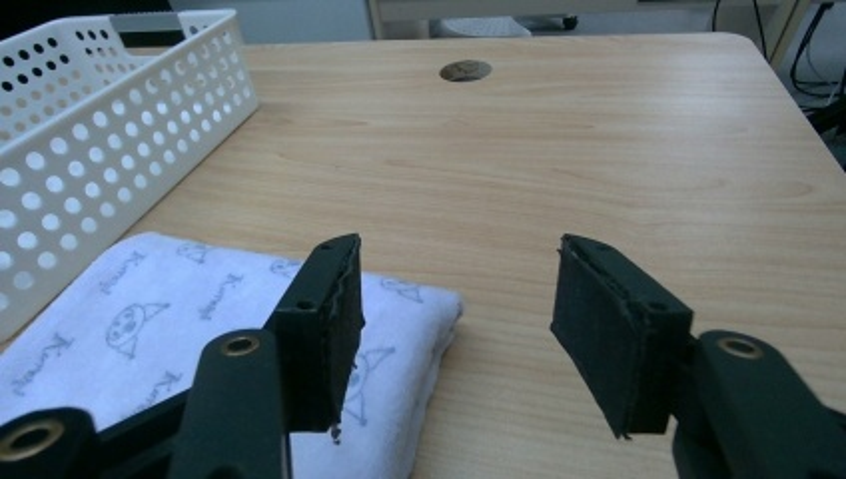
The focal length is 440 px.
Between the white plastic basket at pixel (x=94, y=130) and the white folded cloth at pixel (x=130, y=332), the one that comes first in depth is the white folded cloth.
